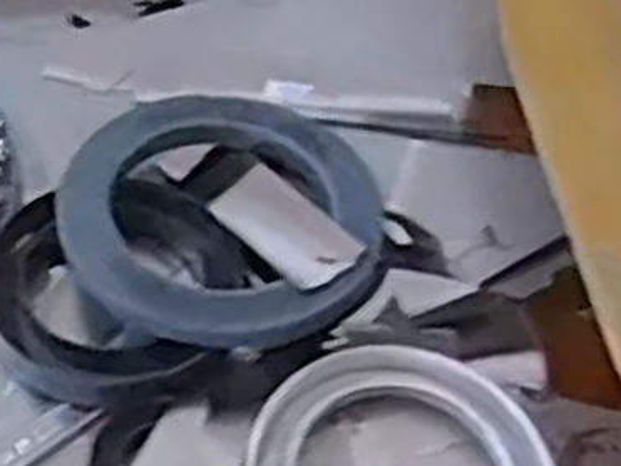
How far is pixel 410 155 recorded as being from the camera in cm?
65.6

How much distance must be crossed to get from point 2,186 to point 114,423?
146 millimetres

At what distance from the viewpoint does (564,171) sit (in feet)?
1.897

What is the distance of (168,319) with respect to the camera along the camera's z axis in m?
0.541

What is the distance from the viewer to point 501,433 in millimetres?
549

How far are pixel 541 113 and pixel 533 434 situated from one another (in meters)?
0.160

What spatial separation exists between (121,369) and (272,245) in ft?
0.303

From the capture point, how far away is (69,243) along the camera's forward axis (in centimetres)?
54.9

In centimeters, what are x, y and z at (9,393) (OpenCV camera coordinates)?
(-14.1, 7.5, 54.5)

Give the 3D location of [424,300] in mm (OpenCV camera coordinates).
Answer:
(53, 32, 571)

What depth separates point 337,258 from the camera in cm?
55.0

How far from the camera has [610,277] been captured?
0.541 m

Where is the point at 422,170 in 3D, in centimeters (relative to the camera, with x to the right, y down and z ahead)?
(6.1, -3.5, 65.2)

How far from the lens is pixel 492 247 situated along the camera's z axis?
2.026ft

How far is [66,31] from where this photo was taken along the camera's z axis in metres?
1.676
